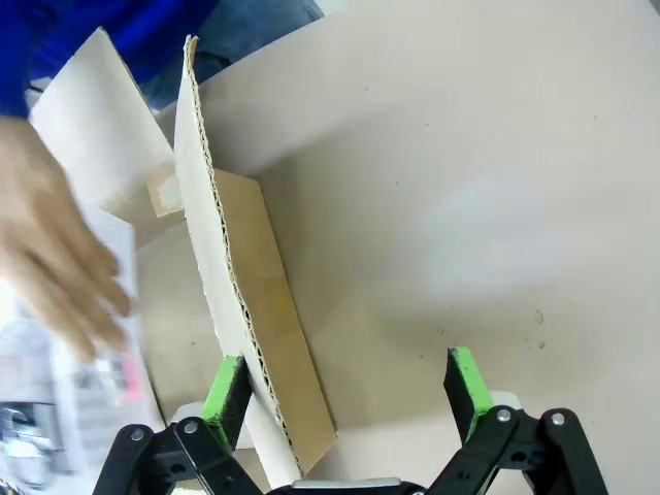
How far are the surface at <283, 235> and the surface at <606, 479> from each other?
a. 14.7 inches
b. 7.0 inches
a.
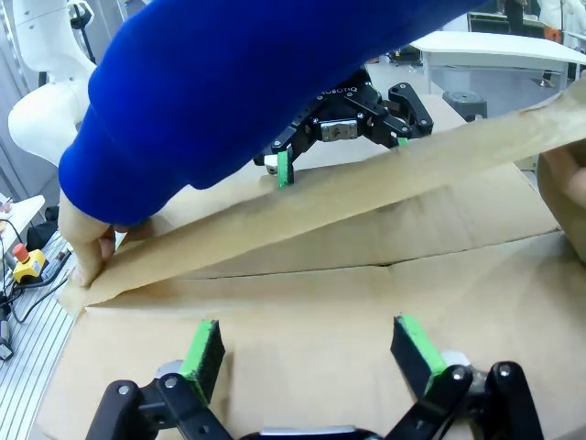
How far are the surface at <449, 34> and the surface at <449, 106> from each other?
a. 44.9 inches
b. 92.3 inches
a.
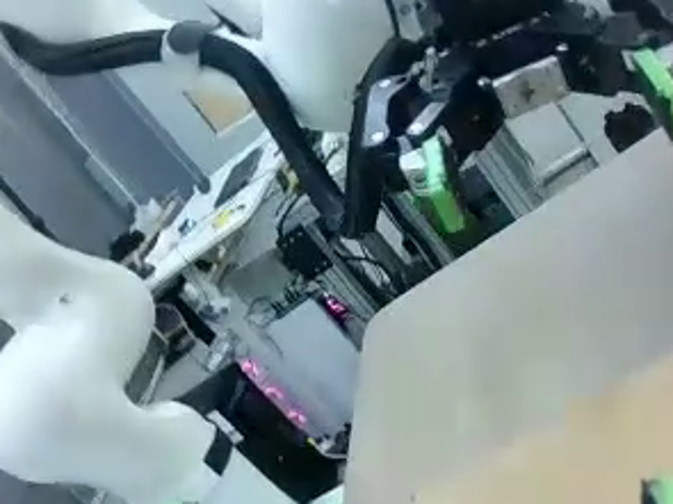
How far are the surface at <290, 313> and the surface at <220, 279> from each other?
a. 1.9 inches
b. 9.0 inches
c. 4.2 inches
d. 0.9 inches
b.
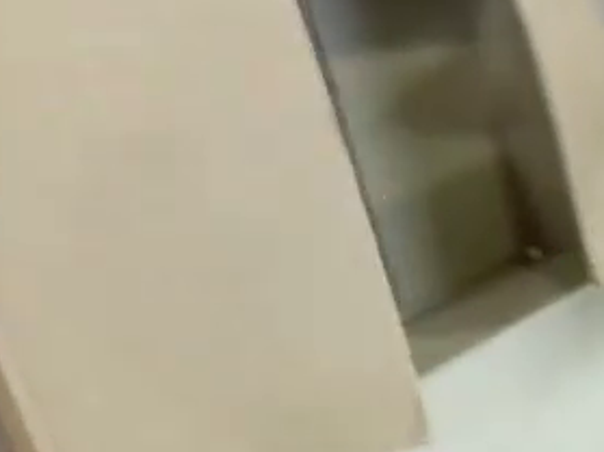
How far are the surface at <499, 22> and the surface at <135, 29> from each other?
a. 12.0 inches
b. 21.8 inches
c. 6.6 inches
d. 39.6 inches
a.
